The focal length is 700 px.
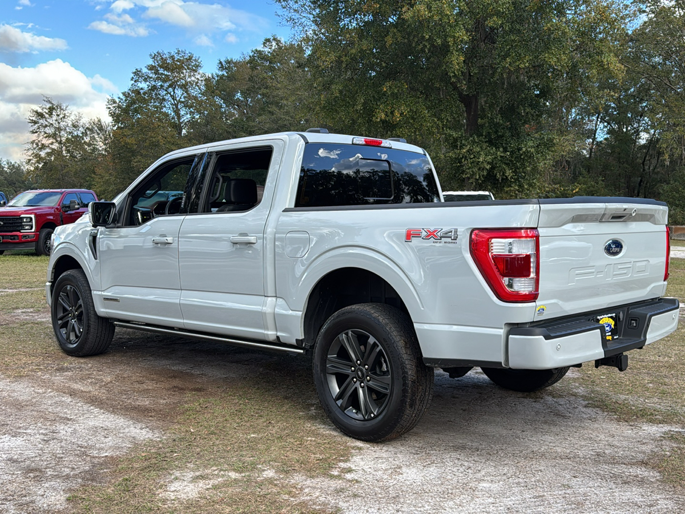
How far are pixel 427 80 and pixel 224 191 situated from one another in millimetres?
19103

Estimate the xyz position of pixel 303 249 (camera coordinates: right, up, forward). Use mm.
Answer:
(-261, 49, 4827)

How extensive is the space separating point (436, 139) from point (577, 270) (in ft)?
73.8

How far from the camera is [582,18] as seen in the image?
21555 millimetres

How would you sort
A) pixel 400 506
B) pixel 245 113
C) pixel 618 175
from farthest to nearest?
pixel 245 113 > pixel 618 175 > pixel 400 506

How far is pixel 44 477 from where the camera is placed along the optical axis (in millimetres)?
3886

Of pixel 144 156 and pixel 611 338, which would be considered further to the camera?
pixel 144 156

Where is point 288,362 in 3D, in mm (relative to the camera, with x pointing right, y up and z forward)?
(-518, -1017, 6824)

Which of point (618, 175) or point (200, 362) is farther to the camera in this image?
point (618, 175)

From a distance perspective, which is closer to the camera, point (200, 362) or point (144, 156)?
point (200, 362)

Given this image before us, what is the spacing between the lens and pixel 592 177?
48689mm

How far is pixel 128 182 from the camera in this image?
187 feet

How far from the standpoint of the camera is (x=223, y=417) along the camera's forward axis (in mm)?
4980

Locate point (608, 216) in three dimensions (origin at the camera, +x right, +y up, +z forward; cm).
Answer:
(162, 25, 421)

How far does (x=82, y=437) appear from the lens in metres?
4.55

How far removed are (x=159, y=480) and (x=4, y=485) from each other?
79 cm

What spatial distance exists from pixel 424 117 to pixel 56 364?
58.9 feet

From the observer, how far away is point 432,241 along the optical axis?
4.05 m

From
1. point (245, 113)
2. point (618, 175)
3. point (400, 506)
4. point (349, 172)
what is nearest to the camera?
point (400, 506)

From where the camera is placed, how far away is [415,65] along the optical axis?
76.5 ft

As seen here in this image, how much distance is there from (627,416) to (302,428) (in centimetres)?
237

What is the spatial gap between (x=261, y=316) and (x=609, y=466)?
2.53 metres

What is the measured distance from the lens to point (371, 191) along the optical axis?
18.6 ft
